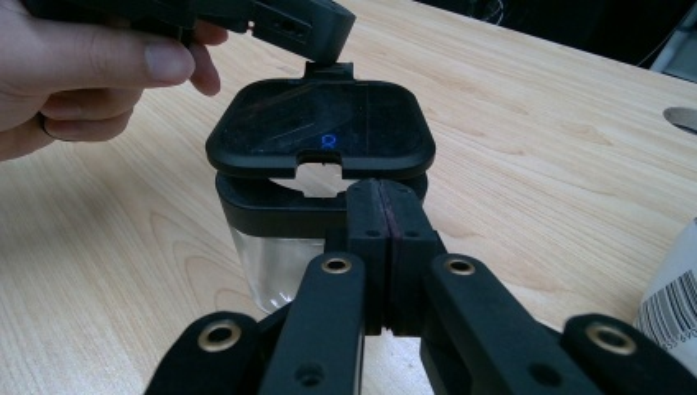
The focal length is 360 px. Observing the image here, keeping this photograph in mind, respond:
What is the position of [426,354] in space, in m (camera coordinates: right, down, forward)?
(0.017, 0.033, 0.075)

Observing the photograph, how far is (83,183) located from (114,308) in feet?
0.357

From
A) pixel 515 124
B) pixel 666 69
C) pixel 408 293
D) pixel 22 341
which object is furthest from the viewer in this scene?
pixel 666 69

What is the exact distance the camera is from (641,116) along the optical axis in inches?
12.23

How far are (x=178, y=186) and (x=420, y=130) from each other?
17.8cm

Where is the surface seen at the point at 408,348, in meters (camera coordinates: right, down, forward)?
(0.028, 0.069, 0.164)

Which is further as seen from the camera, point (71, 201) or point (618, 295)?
point (71, 201)

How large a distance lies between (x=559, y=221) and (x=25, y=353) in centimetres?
28.7

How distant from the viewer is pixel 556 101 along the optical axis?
0.326m

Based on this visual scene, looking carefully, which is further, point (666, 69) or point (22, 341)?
point (666, 69)

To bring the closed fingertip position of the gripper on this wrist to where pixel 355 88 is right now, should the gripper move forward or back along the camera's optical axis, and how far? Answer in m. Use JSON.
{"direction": "forward", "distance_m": 0.042}

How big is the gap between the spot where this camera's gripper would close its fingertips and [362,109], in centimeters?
5.1

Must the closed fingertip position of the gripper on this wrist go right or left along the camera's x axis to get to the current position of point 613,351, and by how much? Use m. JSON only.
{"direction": "right", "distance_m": 0.029}

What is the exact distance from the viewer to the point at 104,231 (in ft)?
0.682

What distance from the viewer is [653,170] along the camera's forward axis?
25.8 cm

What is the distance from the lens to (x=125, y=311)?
173 mm

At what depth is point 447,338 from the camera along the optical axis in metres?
0.066

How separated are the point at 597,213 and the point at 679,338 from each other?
0.108 metres

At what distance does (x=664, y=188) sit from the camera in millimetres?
245

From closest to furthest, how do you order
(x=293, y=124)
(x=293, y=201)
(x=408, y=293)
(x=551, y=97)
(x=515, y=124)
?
(x=408, y=293) < (x=293, y=201) < (x=293, y=124) < (x=515, y=124) < (x=551, y=97)

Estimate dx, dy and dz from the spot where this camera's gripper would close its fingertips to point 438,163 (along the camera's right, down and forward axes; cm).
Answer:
(5.6, -3.1, 14.5)

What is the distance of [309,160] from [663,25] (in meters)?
1.752

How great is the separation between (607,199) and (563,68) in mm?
202

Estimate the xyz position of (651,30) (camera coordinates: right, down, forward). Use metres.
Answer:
(1.129, -0.620, 1.321)

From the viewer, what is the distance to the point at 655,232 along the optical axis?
21.6cm

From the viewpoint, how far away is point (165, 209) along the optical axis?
221 millimetres
